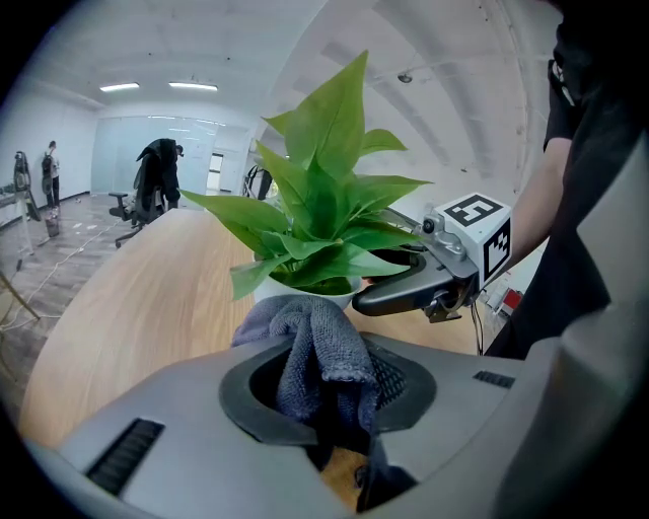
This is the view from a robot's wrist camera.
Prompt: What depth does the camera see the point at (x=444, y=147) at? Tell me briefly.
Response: Estimated at 321.1 cm.

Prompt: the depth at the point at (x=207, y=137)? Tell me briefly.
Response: Around 296.1 cm.

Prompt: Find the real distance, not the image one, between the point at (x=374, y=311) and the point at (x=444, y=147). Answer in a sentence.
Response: That's roughly 576.4 cm.

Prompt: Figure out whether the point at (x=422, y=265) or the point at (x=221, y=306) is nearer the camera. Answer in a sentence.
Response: The point at (x=422, y=265) is nearer the lens.

